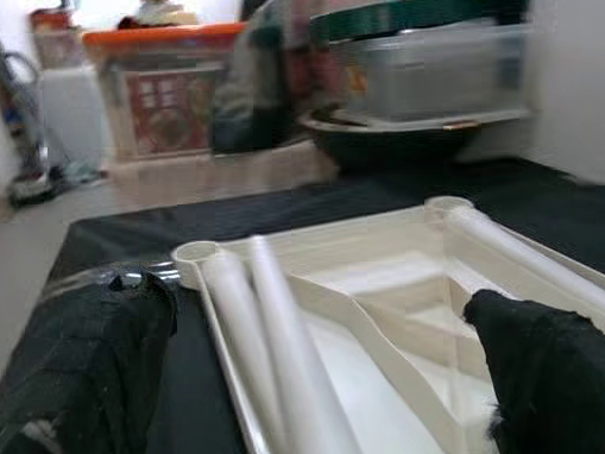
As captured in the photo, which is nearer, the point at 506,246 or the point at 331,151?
the point at 506,246

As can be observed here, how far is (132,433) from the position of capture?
0.258 feet

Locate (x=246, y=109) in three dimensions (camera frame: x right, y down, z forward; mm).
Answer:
(-136, -282, 1168)

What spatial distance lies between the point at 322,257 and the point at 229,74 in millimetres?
729

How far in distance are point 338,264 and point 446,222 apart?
0.497ft

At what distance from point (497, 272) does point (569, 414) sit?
476 millimetres

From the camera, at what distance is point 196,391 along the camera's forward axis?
38.5 cm

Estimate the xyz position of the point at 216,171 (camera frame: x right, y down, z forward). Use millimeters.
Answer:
(-208, -133, 1169)

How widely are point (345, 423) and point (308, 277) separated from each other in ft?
0.844

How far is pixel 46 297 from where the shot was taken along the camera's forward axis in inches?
21.30

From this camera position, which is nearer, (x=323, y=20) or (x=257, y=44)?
(x=323, y=20)

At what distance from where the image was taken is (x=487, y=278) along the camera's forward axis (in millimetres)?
516

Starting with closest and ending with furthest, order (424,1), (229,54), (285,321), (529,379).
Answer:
(529,379) < (285,321) < (424,1) < (229,54)

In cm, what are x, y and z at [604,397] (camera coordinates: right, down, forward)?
(4.2, 2.4, 6.6)

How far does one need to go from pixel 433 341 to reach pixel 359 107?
64.7cm

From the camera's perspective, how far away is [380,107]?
87.9 cm

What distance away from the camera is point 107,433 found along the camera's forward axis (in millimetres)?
70

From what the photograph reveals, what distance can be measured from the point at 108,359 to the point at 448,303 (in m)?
0.420

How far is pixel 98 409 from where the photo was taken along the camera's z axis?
68 mm

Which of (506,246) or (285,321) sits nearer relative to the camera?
(285,321)

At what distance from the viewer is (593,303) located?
418mm

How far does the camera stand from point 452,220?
1.946 feet

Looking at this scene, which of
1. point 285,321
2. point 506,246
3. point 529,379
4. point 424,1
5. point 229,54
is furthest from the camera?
point 229,54
